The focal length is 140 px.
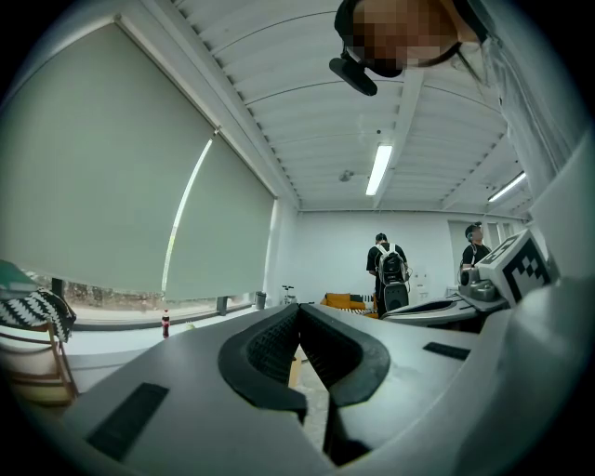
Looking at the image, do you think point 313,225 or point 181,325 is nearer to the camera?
point 181,325

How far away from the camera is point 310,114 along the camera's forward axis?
4.614 ft

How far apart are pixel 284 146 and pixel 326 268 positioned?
8.537 ft

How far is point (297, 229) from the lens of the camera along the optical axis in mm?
3575

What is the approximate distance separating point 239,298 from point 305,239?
6.676 feet

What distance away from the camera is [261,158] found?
191.9 cm

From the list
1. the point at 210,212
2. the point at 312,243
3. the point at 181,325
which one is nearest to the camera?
the point at 181,325

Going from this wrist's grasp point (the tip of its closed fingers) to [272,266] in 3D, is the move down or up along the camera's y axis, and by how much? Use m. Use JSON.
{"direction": "down", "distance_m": 0.489}

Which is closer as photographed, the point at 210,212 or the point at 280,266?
the point at 210,212

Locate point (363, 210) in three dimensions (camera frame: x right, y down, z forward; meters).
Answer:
(1.695, -0.649, 3.316)

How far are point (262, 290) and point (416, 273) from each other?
3.211 metres

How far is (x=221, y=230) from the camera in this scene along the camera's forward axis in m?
1.459

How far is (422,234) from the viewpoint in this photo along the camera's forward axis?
8.781ft

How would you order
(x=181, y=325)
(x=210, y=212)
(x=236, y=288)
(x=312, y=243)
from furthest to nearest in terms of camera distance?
(x=312, y=243), (x=236, y=288), (x=210, y=212), (x=181, y=325)

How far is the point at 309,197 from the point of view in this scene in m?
3.347

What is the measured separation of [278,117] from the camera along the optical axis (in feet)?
4.823

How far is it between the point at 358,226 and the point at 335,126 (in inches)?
91.65

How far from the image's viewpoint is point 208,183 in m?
1.222

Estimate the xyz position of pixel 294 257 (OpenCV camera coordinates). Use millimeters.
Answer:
(-45, 532, 3363)

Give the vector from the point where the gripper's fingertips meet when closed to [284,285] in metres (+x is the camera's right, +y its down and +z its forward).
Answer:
(-0.243, 0.917, 2.519)

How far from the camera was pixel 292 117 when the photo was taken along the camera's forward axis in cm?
146.6

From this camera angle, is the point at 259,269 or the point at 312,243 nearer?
the point at 259,269

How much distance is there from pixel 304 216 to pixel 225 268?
2.542 m

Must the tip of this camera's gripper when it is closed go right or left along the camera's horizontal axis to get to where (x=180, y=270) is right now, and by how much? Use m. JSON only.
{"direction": "left", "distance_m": 0.988}

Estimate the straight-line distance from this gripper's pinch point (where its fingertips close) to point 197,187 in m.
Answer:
1.445

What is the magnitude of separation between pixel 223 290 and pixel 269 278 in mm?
1008

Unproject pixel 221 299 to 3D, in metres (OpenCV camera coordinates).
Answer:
(-0.905, 0.778, 1.504)
